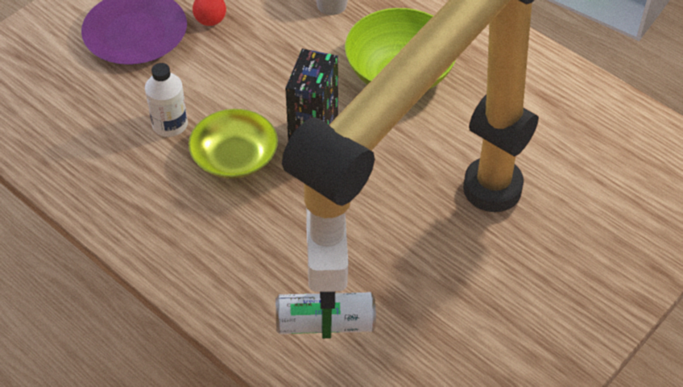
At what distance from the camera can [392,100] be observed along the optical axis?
134.0 cm

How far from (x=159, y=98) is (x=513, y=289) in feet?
2.13

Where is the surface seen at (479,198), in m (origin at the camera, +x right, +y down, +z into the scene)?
(0.221, 0.008, 1.851)

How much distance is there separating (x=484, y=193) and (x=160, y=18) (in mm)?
711

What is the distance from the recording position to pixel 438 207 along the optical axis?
187.6 centimetres

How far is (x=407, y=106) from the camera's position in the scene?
1356 mm

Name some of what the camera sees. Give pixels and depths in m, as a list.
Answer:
- box (312,89): 1.809 m
- can (309,313): 1.539 m

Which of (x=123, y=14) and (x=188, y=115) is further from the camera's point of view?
(x=123, y=14)

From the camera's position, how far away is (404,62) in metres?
1.36

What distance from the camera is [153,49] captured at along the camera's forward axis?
2087mm

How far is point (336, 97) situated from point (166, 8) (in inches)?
16.90

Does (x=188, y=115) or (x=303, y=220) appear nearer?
(x=303, y=220)

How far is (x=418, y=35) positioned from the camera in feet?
4.56

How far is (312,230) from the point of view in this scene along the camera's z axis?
1.41 metres

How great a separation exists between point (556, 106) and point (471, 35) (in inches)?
25.45

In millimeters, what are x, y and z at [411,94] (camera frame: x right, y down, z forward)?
(82, -116, 1354)

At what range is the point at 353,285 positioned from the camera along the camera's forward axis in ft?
5.85

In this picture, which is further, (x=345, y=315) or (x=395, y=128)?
(x=395, y=128)
